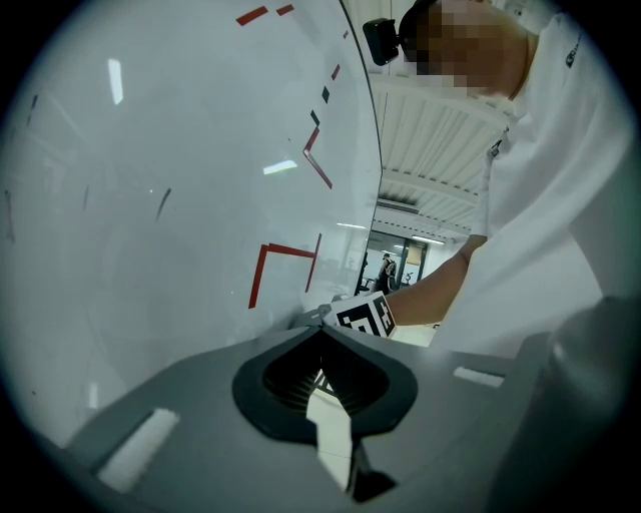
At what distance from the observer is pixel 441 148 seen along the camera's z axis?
4.997 ft

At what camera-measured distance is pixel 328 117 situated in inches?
8.50

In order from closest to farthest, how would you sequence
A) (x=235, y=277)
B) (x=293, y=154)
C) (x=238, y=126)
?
(x=238, y=126) → (x=235, y=277) → (x=293, y=154)

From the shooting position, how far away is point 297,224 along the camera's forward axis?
22.4 cm

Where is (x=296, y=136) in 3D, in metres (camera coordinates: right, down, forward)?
(-0.032, -0.155, 0.169)

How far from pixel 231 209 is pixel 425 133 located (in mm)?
2462

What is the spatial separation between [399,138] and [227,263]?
8.411 ft

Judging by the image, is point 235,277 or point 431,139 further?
point 431,139

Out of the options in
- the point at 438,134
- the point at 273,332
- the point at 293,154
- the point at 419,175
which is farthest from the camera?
the point at 419,175

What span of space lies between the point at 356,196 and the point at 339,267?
0.236 metres

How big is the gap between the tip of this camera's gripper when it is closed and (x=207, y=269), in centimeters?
11.4

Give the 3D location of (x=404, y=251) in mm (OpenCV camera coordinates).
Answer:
(3147, -91, 5303)

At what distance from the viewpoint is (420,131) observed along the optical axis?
4.665 feet

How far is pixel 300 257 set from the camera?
0.253 meters

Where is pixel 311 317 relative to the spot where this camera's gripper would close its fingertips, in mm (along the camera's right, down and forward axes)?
(-24, 56, 141)

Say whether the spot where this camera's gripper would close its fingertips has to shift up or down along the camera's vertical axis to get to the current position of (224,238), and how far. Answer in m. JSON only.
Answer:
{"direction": "up", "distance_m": 0.067}

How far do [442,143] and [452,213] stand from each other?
236.8 centimetres

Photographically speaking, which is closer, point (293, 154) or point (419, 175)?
point (293, 154)

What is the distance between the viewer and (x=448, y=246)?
4581 mm

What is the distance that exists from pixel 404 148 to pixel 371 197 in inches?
78.41

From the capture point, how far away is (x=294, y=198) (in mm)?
202

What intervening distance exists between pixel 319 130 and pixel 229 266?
24.4 cm

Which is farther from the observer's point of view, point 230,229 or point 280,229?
point 280,229

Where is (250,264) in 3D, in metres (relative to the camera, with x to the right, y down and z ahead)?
(-0.078, 0.011, 0.159)

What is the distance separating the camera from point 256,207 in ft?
0.488

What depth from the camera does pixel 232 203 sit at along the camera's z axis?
4.82 inches

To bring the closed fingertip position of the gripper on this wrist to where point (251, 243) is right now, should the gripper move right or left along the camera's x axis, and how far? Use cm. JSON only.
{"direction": "left", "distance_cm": 8.2}
